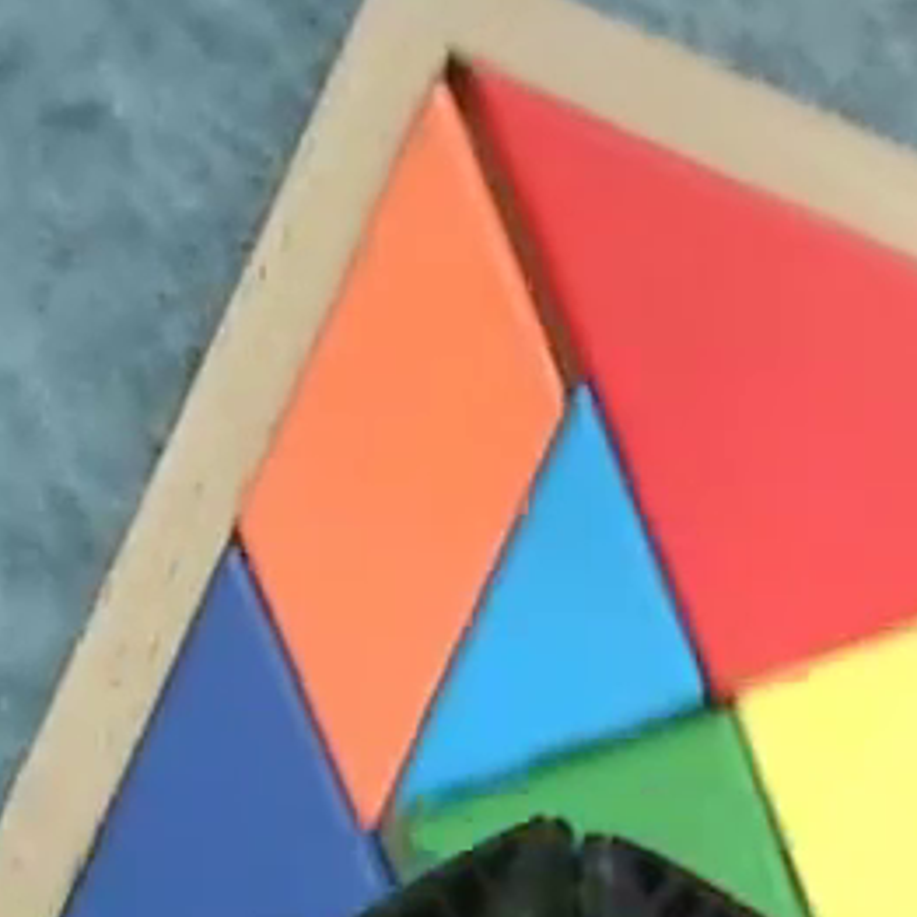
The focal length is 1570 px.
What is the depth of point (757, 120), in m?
0.157
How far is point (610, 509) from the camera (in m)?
0.159
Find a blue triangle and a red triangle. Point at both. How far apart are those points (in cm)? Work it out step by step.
Blue triangle: at (575, 656), depth ≈ 16.0 cm
Red triangle: at (862, 446), depth ≈ 15.9 cm
Difference in the image plane ≈ 3.6 cm
Depth difference = 16.0 - 15.9 = 0.1 cm
Distance = √(difference in the image plane² + depth difference²) = √(3.6² + 0.1²) = 3.6 cm
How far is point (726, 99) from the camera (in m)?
0.157
